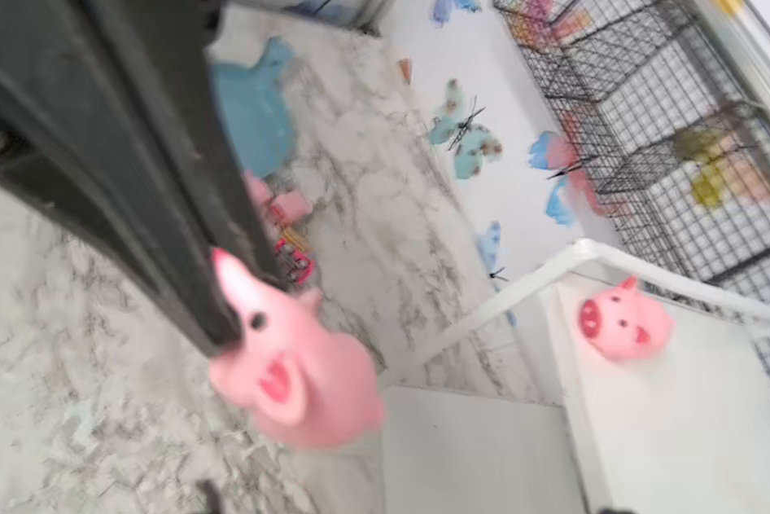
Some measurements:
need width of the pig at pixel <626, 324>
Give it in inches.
My estimate is 1.4 inches.
